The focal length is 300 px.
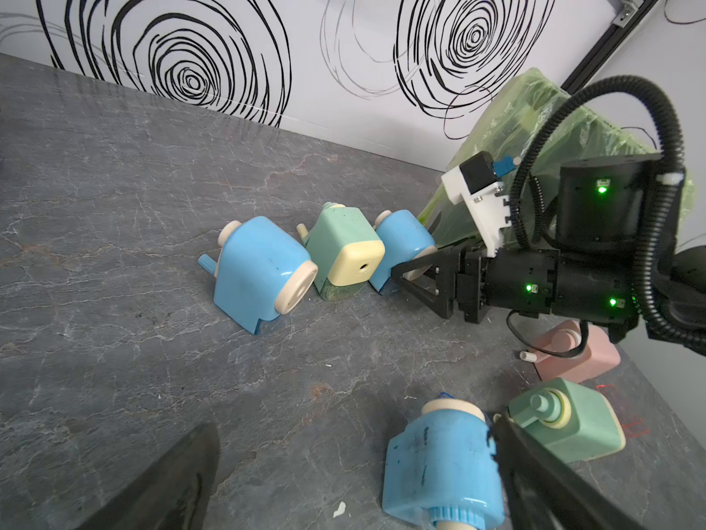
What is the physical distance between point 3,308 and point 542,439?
0.47m

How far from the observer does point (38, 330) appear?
0.683ft

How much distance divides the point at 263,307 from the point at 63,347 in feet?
0.45

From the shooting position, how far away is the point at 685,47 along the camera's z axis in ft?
1.80

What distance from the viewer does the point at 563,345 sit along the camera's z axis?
37.5 centimetres

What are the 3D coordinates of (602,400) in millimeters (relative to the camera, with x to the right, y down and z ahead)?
(253, 129, 298)

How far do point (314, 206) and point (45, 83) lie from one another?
1.125 ft

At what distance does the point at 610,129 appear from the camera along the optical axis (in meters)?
0.27

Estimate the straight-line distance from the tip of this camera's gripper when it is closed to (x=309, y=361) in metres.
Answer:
0.19

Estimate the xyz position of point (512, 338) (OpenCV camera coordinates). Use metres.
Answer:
(0.236, 0.102, 0.437)

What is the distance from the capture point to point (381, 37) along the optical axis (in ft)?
1.68

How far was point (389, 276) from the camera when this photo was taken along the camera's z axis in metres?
0.37

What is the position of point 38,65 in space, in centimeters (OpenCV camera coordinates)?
(-38.9, -23.1, 36.8)

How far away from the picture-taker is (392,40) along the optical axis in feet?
1.71

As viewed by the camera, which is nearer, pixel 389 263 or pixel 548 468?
pixel 548 468

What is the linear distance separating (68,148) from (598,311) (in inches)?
20.55

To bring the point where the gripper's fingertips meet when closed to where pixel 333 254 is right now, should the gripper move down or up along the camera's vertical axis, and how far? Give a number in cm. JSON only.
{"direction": "up", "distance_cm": 6.1}

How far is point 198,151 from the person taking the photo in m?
0.40

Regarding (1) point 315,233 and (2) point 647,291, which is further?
(1) point 315,233

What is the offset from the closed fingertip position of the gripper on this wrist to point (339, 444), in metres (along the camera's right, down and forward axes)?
(-0.012, 0.089, 0.152)

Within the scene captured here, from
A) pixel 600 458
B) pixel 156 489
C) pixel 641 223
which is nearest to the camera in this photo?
pixel 156 489

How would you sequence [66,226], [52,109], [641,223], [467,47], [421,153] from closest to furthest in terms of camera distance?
[641,223]
[66,226]
[52,109]
[467,47]
[421,153]

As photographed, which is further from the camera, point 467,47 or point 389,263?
point 467,47

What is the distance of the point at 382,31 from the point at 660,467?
73.9 cm

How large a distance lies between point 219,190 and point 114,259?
0.14 metres

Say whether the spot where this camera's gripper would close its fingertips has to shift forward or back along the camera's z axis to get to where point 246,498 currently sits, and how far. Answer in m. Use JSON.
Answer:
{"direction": "forward", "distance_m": 0.105}

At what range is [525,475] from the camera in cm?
7.7
